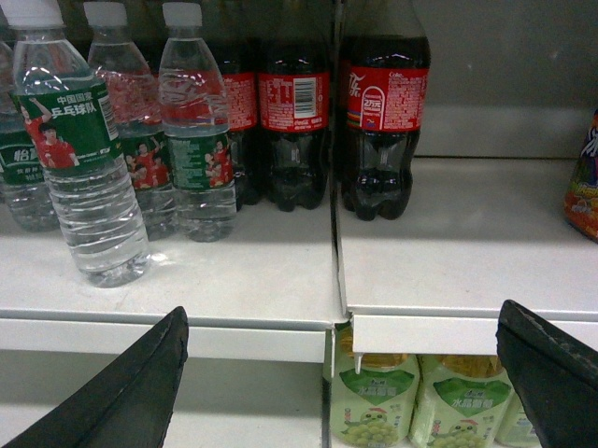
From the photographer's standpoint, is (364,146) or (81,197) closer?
(81,197)

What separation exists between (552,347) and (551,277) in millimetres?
310

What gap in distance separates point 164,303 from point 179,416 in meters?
0.264

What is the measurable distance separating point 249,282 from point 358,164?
0.174 meters

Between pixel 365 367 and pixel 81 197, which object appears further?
pixel 365 367

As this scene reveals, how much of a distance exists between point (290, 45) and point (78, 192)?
9.45 inches

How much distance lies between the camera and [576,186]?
0.391 meters

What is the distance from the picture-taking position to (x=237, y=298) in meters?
0.329

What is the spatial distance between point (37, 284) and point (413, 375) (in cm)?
38.3

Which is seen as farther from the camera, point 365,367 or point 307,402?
point 307,402

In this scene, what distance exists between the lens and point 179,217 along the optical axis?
393 millimetres

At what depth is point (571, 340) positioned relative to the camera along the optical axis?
0.079 metres

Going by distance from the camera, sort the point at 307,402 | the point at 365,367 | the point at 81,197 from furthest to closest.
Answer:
the point at 307,402
the point at 365,367
the point at 81,197

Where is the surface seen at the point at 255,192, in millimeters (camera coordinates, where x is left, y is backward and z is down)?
(64, -469, -50)

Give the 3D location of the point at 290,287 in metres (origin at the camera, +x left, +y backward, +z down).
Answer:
(0.015, -0.341, 0.051)

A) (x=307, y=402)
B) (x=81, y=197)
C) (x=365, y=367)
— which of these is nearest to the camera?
(x=81, y=197)

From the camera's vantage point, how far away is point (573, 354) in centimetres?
7.4

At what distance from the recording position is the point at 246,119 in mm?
407

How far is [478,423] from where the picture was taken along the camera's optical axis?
0.409 metres

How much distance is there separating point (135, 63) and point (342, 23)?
0.880ft

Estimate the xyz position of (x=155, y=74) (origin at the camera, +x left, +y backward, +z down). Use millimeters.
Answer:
(142, -347, -149)

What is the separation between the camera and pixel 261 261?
0.375 metres

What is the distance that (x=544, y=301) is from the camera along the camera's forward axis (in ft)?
1.015
